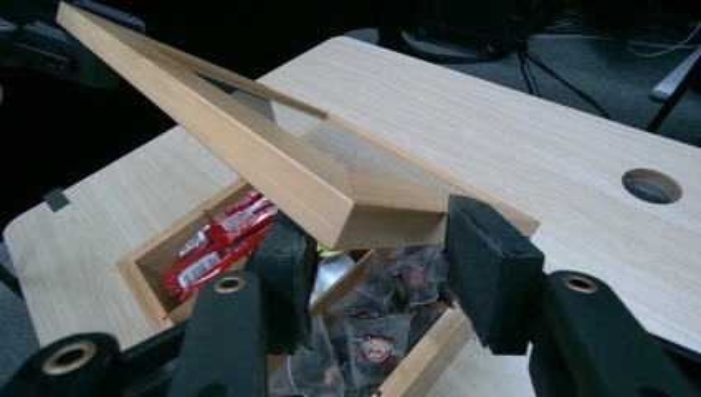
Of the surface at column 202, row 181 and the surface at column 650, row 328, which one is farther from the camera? The surface at column 202, row 181 is deeper.
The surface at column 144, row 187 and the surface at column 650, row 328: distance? Looks like 543 millimetres.
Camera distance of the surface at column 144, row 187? Roughly 462 millimetres from the viewpoint.
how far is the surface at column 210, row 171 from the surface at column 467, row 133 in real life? Around 331 millimetres.
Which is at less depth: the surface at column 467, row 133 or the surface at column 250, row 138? Should be the surface at column 250, row 138.
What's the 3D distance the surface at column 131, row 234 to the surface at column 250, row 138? The distance is about 399 millimetres.
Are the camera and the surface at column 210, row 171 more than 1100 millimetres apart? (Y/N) N.
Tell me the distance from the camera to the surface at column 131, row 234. Estimated at 411 millimetres.
